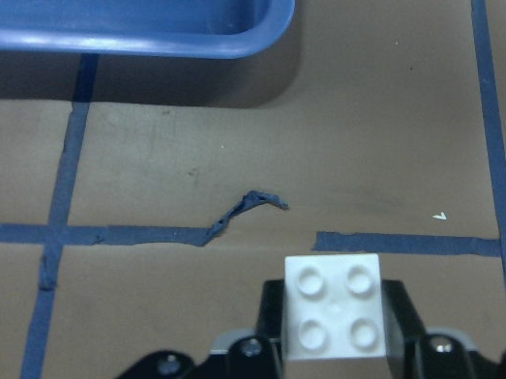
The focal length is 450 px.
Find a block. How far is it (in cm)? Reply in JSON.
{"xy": [333, 320], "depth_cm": 14.4}
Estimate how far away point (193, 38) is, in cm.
23.3
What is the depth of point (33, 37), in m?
0.228
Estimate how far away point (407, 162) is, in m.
0.254
